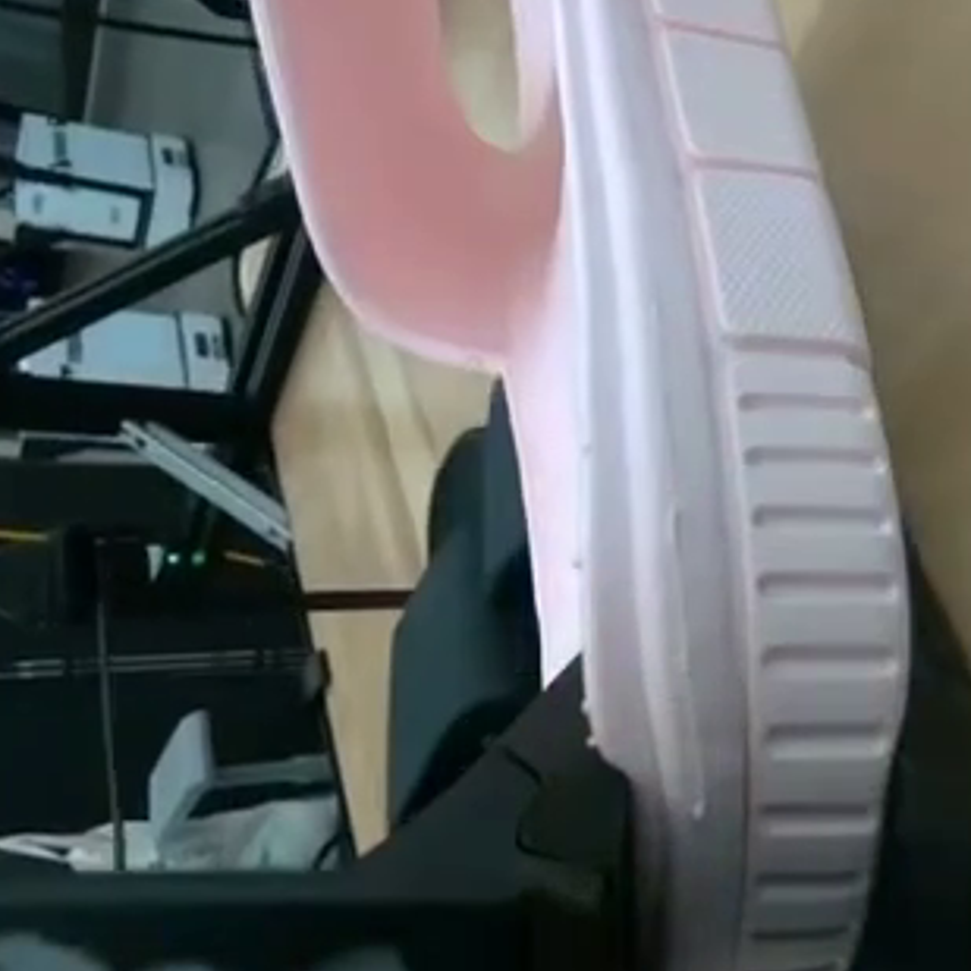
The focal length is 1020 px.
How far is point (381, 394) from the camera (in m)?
0.644
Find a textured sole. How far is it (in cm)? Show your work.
Pixel: (746, 633)
Opposite edges: (584, 477), (889, 464)
Size in pixels = √((889 − 584)² + (477 − 464)²) = 305 px
Real size ≈ 2.3 cm
Depth = focal length × real size ÷ size in pixels = 1020 × 2.3 ÷ 305 = 7.7 cm
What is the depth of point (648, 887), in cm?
7.6
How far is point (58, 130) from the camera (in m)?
4.531
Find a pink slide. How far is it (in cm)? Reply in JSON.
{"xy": [604, 262], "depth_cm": 8.0}
